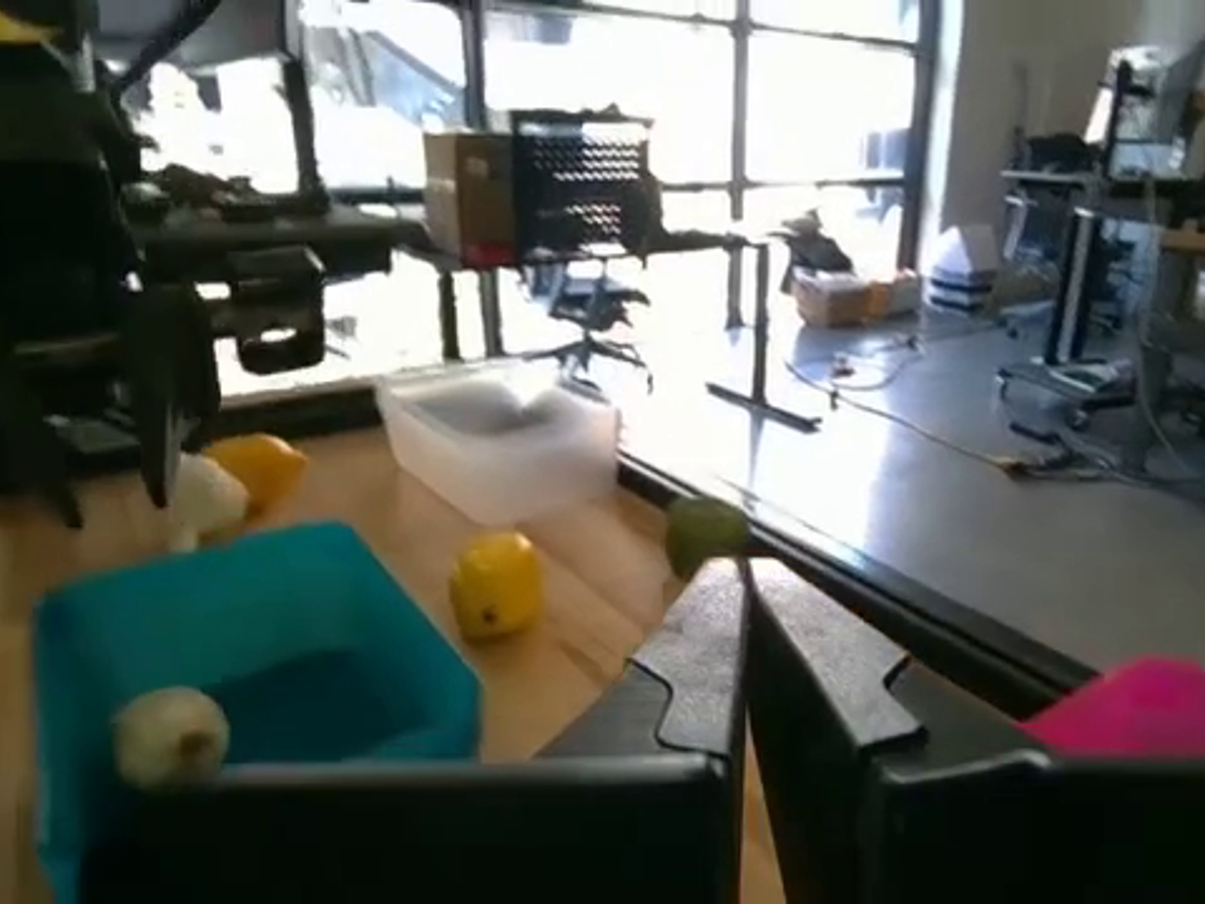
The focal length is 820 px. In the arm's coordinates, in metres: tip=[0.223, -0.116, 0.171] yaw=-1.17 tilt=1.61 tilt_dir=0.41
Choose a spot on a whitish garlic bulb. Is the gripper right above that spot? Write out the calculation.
Whitish garlic bulb: pixel (174, 731)
Going straight down, the gripper lands: below the picture
Error right in the picture ≈ -0.197 m
Error up in the picture ≈ 0.154 m
Picture right, in the arm's axes = (cos(yaw), sin(yaw)) = (cos(-1.17), sin(-1.17)) = (0.390, -0.921)
Picture up, in the arm's axes = (-sin(yaw), cos(yaw)) = (0.921, 0.390)
Move = error right × picture right + error up × picture up = -0.197 × (0.390, -0.921) + 0.154 × (0.921, 0.390) = (0.065, 0.241) m
Goal = tip + move = (0.223, -0.116) + (0.065, 0.241) = (0.288, 0.125) m
Distance to move = √(0.065² + 0.241²) = 0.250 m
Lined up (within 0.02 m)? 0.250 ≥ 0.02, so no
